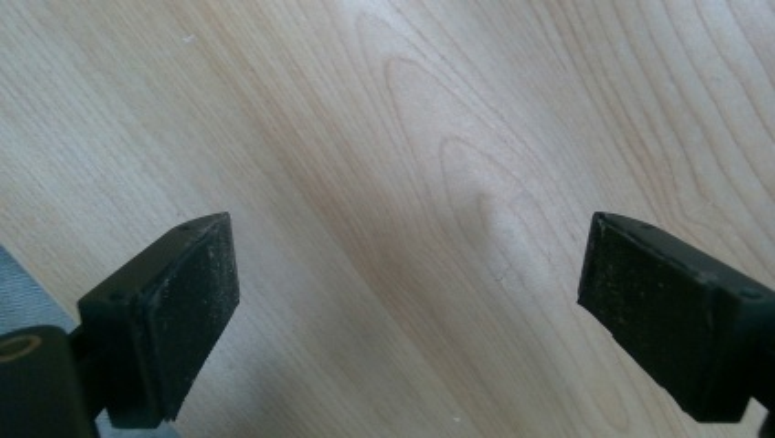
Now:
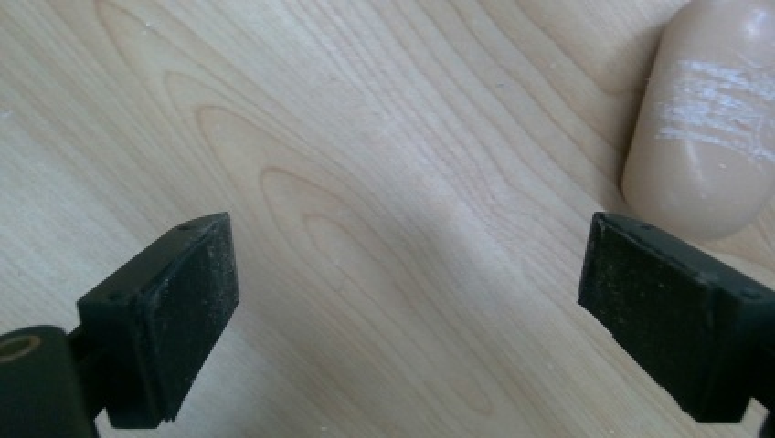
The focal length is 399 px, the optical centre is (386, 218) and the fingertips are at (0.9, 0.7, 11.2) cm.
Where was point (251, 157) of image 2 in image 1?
[433, 120]
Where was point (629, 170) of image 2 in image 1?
out of view
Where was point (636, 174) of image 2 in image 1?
out of view
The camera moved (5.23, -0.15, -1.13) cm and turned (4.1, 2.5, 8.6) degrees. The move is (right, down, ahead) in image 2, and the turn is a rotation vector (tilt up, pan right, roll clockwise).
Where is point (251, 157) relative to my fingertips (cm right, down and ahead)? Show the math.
Same point in image 1: (433, 120)
Lens distortion: small
With the camera's turn undone = (433, 120) rotated by (-4.1, -2.5, -8.6) degrees = (402, 145)
Parallax in x = 402 − 251 = 151 px
Pixels from centre = 402 − 386 = 16 px
Depth = (focal length × move right − pixels from centre × move ahead) / parallax = (399 × 5.23 − 16 × (-1.13)) / 151 = (2086.77 − (-18.08)) / 151 = 2104.85 / 151 = 13.9 cm
Right of the camera = (x − centre x) × depth / focal length = (251 − 386) × 13.9 / 399 = -4.7 cm
Down from the camera = (y − centre y) × depth / focal length = (157 − 218) × 13.9 / 399 = -2.1 cm
Offset = (right, down, depth) − fingertips = (-4.7, -2.1, 13.9) − (0.9, 0.7, 11.2) = (-5.6, -2.8, 2.7) cm
If I closed now, would that point be between the fingertips? no
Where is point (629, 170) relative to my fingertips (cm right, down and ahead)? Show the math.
Same point in image 1: out of view, so can't triangulate
Depth by eye ≈ 14.5 cm
Right of the camera = (x − centre x) × depth / focal length = (629 − 386) × 14.5 / 399 = 8.8 cm
Down from the camera = (y − centre y) × depth / focal length = (170 − 218) × 14.5 / 399 = -1.7 cm
Offset = (right, down, depth) − fingertips = (8.8, -1.7, 14.5) − (0.9, 0.7, 11.2) = (7.9, -2.4, 3.3) cm
If I closed now, would that point be between the fingertips? no
